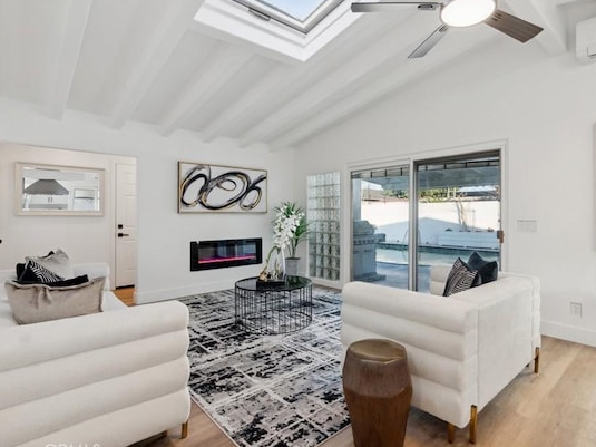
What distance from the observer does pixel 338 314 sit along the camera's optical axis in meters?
3.95

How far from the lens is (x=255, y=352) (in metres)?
2.89

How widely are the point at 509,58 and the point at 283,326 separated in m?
3.77

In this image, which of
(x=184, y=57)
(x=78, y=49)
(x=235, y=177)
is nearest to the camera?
(x=78, y=49)

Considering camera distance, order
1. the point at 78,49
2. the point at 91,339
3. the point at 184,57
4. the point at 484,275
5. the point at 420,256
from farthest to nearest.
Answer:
the point at 420,256 → the point at 184,57 → the point at 78,49 → the point at 484,275 → the point at 91,339

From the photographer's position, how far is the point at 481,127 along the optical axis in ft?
12.0

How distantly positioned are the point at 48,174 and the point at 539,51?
656 cm

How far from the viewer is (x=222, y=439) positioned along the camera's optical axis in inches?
71.1

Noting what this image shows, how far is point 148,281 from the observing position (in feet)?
15.7

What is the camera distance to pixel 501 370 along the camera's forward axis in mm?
1910

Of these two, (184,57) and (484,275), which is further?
(184,57)

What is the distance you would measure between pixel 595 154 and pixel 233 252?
4792 mm

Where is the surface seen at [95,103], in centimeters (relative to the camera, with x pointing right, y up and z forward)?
(-238, 142, 405)

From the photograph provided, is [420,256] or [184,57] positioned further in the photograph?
[420,256]

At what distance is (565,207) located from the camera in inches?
121

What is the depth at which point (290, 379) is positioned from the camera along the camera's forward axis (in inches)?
95.2

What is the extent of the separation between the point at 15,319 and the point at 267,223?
14.3 ft

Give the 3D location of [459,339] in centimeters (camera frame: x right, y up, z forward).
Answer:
(79, -56, 156)

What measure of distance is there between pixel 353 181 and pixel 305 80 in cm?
189

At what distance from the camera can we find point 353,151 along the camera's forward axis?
514 cm

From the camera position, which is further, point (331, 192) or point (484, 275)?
point (331, 192)

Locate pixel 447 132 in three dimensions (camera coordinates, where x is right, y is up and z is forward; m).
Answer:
(1.85, 1.13, 3.98)

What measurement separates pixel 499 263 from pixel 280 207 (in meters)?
3.62
